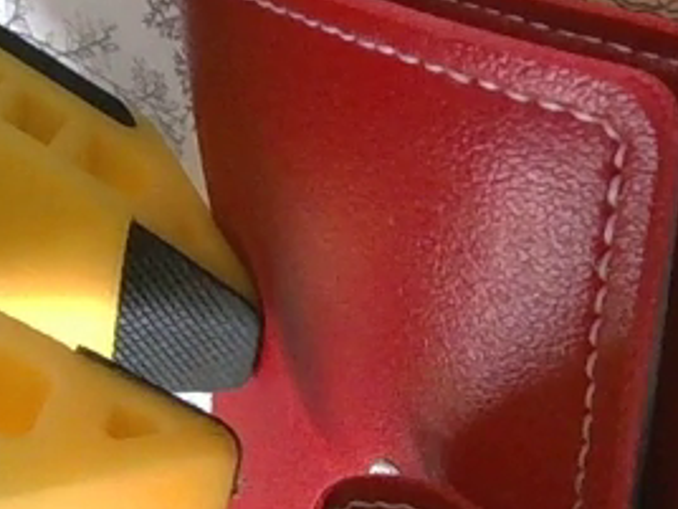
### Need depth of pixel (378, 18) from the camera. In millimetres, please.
That's 87 millimetres.

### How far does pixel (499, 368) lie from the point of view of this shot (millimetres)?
Somewhere near 87 millimetres.

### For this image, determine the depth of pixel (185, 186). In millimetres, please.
Somewhere near 140 millimetres.

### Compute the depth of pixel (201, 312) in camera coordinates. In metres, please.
I'd say 0.13 metres.

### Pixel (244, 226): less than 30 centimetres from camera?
Yep.

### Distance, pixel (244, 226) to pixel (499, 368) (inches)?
About 2 inches, straight-line.

